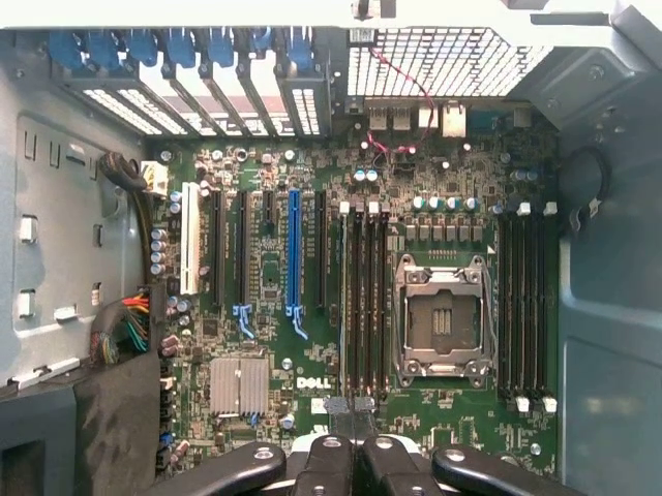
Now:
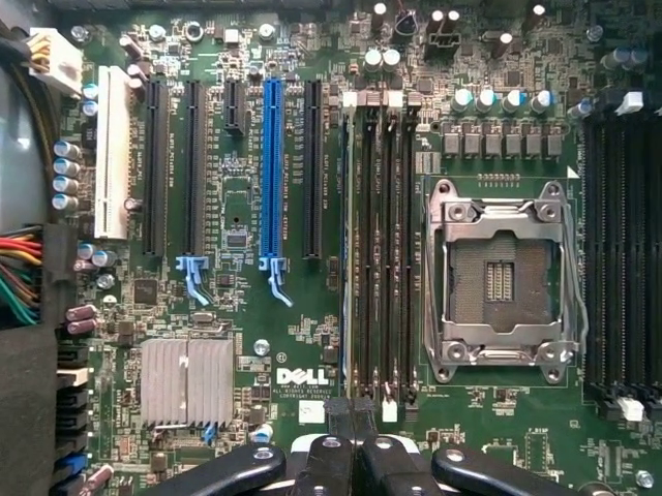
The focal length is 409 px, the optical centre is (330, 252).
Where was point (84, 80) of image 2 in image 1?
[168, 186]
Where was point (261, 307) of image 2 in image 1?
[286, 337]
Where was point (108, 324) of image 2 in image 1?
[185, 349]
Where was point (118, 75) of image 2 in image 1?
[194, 188]
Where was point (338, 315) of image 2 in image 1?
[337, 343]
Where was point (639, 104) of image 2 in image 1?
[528, 211]
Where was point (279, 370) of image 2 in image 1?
[298, 378]
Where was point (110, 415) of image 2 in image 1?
[187, 408]
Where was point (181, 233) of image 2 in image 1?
[234, 289]
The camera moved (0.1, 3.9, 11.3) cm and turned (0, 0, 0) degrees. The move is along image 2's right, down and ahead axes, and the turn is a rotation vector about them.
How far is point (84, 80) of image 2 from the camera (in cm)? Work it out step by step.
Same point in image 1: (168, 186)
Lens distortion: small
Corrected for the turn = (168, 186) rotated by (0, 0, 0) degrees = (168, 186)
Disparity in y = 186 − 80 = 106 px
Pixels from centre = 186 − 252 = -66 px
Depth = (focal length × move down − pixels from centre × move ahead) / disparity = (409 × 3.9 − (-66) × 11.3) / 106 = (1595.1 − (-745.8)) / 106 = 2340.9 / 106 = 22.1 cm
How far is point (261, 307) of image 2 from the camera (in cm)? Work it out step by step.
Same point in image 1: (286, 337)
Lens distortion: small
Corrected for the turn = (286, 337) rotated by (0, 0, 0) degrees = (286, 337)
Disparity in y = 337 − 307 = 30 px
Pixels from centre = 337 − 252 = 85 px
Depth = (focal length × move down − pixels from centre × move ahead) / disparity = (409 × 3.9 − 85 × 11.3) / 30 = (1595.1 − 960.5) / 30 = 634.6 / 30 = 21.2 cm
